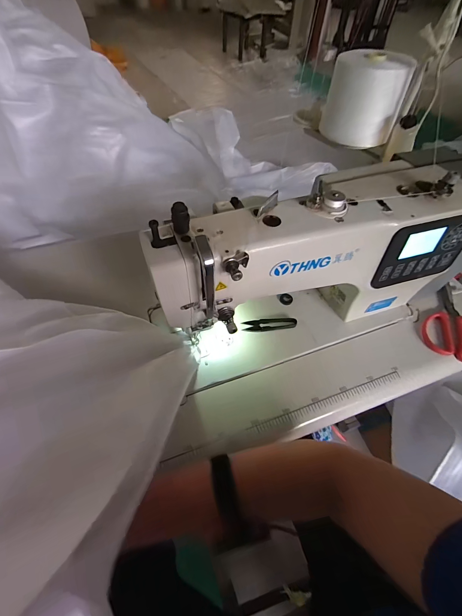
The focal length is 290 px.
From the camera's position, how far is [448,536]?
230 mm

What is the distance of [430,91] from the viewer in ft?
1.957

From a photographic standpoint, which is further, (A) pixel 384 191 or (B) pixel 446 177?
(A) pixel 384 191

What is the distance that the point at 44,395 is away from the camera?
1.157 feet

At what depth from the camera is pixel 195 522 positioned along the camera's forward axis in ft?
0.913

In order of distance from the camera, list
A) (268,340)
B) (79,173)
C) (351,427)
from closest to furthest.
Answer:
(268,340), (79,173), (351,427)

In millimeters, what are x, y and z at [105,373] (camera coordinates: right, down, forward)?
(-183, 95, 411)

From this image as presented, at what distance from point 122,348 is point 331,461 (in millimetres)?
317

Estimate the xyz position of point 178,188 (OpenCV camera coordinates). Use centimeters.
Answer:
(-16.3, -36.4, 87.5)

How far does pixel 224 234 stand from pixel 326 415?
315 millimetres

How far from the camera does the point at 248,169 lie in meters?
2.057

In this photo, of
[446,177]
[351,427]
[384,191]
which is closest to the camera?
[446,177]

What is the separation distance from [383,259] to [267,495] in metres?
0.331

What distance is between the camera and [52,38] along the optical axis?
0.822m

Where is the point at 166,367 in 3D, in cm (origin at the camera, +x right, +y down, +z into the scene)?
(-9.2, 8.5, 40.2)

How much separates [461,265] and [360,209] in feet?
1.294

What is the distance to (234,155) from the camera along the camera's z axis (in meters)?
2.032

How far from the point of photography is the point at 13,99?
71.7 cm

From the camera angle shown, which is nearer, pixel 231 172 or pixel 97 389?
pixel 97 389

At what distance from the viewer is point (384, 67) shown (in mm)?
632

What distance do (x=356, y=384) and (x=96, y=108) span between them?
2.932ft

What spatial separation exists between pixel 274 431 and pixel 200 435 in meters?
0.108
